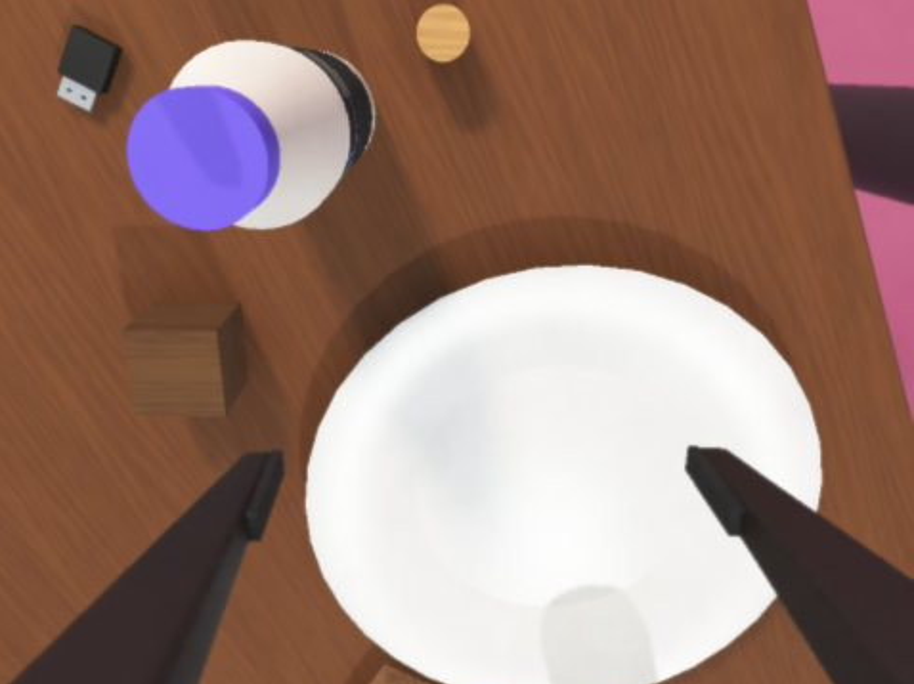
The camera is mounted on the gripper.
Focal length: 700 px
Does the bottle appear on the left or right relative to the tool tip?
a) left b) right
a)
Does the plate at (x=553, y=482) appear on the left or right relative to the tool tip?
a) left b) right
b)
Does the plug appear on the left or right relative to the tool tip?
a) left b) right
a)
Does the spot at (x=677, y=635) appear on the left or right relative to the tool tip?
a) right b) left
a)
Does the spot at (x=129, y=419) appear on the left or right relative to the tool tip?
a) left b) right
a)
